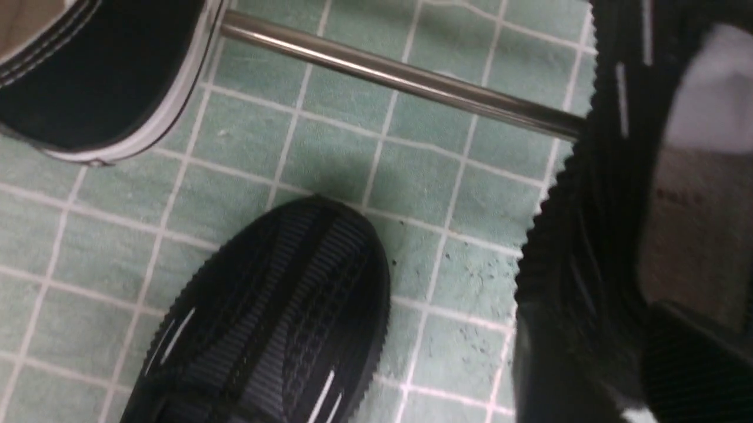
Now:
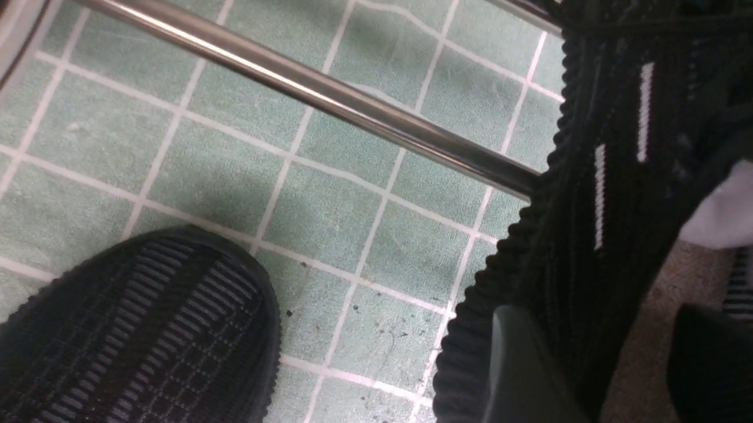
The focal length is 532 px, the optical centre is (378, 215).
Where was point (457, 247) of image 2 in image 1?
[531, 199]
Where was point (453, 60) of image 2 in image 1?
[511, 38]
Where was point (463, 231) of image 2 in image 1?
[534, 185]
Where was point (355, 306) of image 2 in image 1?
[447, 254]
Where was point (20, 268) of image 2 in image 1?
[196, 240]
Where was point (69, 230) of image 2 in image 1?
[226, 210]
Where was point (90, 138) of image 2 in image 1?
[234, 140]
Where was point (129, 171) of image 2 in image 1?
[264, 162]
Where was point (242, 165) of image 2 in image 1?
[346, 148]
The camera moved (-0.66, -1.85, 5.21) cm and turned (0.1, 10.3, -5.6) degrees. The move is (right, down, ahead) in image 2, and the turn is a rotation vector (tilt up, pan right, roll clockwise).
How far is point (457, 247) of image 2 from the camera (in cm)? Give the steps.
Match in image 1: (531, 199)
Lens distortion: small
With the camera's turn undone = (531, 199) rotated by (-0.1, -10.3, 5.6) degrees = (432, 210)
Parallax in y = 210 - 247 = -37 px
Pixels from centre = 210 - 215 = -5 px
Depth = (focal length * move down - pixels from centre * move ahead) / parallax = (532 * (-1.85) - (-5) * 5.21) / (-37) = (-984.2 - (-26.05)) / (-37) = -958.15 / (-37) = 25.9 cm
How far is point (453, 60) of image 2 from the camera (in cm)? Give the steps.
Match in image 1: (511, 38)
Lens distortion: small
With the camera's turn undone = (511, 38) rotated by (-0.1, -10.3, 5.6) degrees = (429, 53)
Parallax in x = 429 - 453 = -24 px
Pixels from centre = 429 - 378 = 51 px
Depth = (focal length * move right - pixels from centre * move ahead) / parallax = (532 * (-0.66) - 51 * 5.21) / (-24) = (-351.12 - 265.71) / (-24) = -616.83 / (-24) = 25.7 cm
